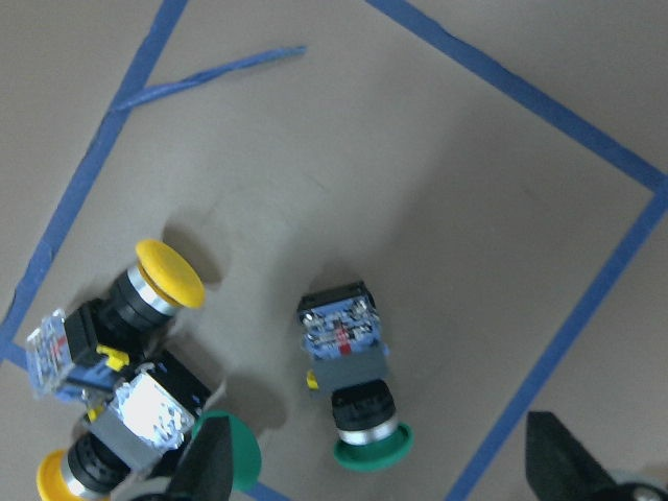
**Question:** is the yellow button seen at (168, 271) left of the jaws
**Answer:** yep

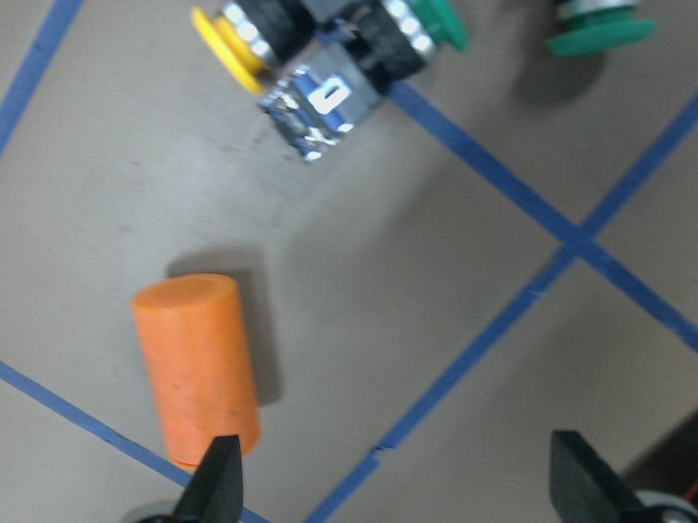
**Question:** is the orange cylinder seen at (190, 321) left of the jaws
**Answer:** yep

